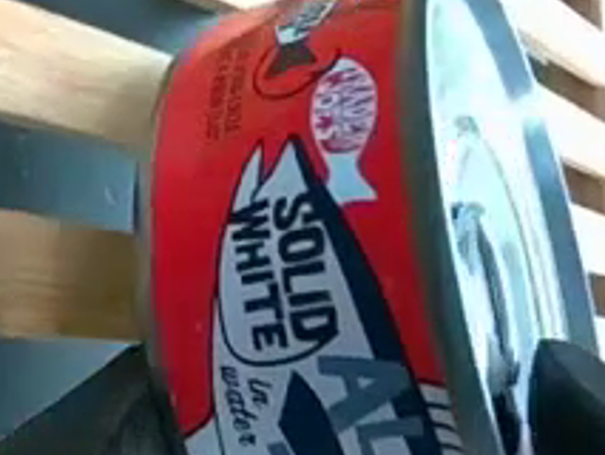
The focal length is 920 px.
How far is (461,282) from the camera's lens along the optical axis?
0.09 m

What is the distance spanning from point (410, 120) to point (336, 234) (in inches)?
0.51

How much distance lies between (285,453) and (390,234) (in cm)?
2.6

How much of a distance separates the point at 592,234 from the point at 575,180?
1.6cm

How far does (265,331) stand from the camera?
9.3cm

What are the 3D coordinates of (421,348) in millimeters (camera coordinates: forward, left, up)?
(87, -11, -11)

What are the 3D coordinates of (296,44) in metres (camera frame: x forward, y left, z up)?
(0.100, 0.001, 0.020)

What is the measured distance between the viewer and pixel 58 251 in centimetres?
11.8

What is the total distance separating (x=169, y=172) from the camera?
0.333ft

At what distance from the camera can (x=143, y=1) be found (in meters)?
0.14

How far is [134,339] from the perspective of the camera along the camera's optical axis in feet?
0.41

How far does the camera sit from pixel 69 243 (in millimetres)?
120

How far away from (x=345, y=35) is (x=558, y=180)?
0.223 feet

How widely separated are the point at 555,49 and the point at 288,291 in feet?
0.56

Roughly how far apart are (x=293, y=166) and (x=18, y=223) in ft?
0.13

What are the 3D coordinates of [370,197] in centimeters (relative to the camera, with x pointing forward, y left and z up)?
(8.9, -0.6, 0.3)

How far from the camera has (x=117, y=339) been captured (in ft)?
0.41

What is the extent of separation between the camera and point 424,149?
87 millimetres
